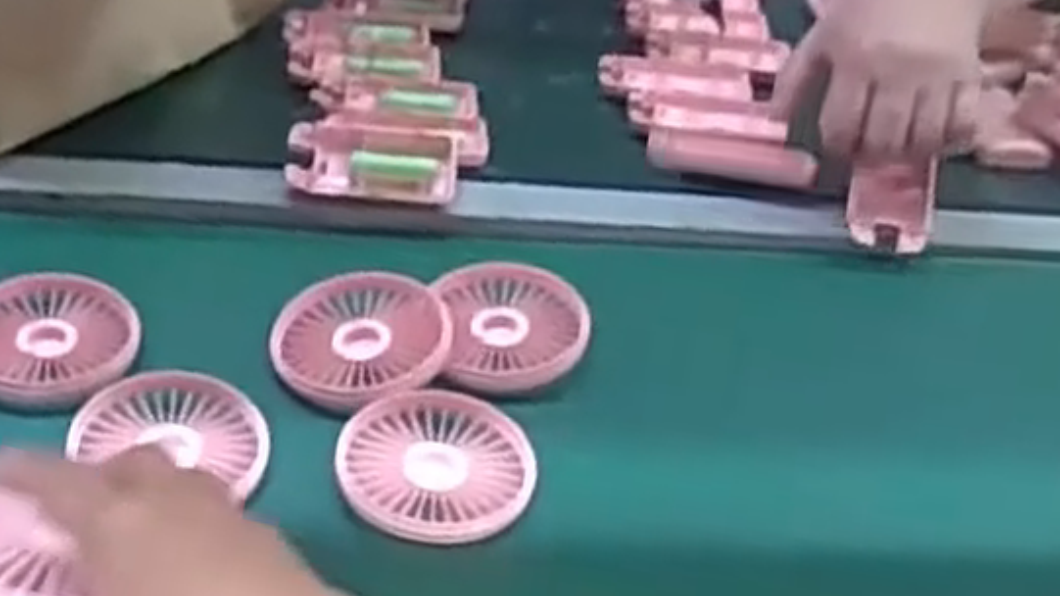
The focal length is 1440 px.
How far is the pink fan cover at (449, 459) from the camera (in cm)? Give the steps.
Edges: (334, 468), (538, 468)
Physical size: about 9.3 cm
Size in the image = 538 - 334 = 204 px
Distance from the camera = focal length * physical size / size in the image = 1440 * 9.3 / 204 = 65.6 cm
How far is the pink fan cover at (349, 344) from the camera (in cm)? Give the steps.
Edges: (268, 340), (452, 340)
Physical size: about 9.3 cm
Size in the image = 452 - 268 = 184 px
Distance from the camera = focal length * physical size / size in the image = 1440 * 9.3 / 184 = 72.8 cm
